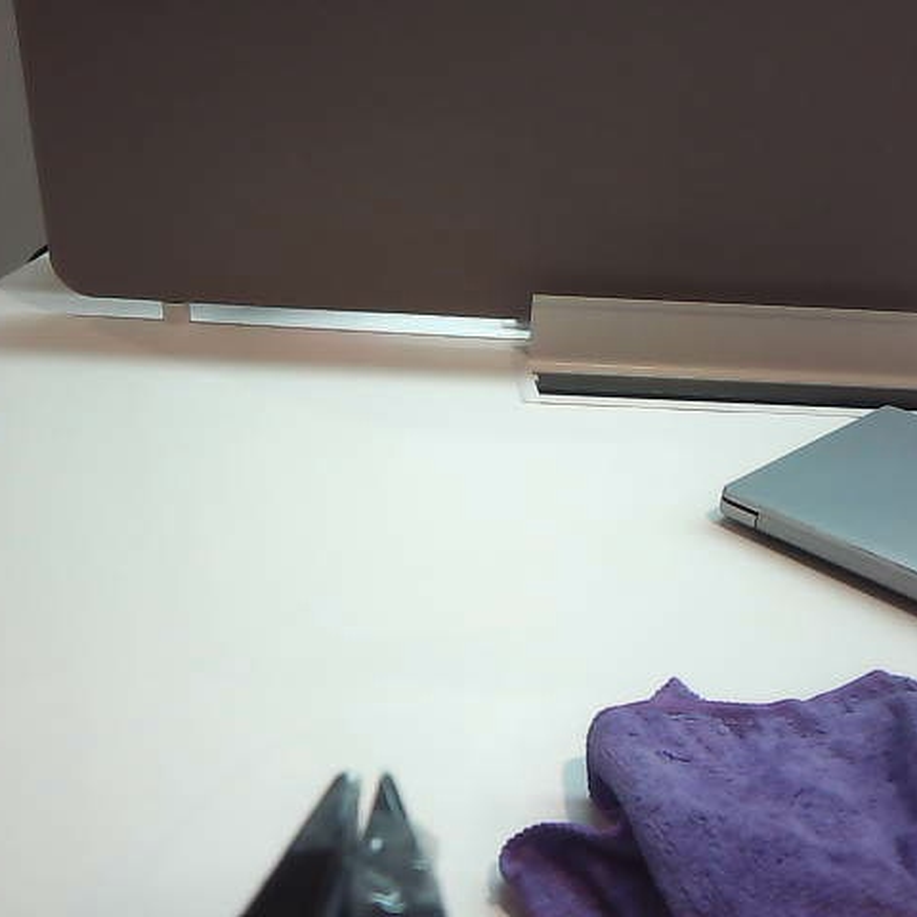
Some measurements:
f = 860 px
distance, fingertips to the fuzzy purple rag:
0.25 m
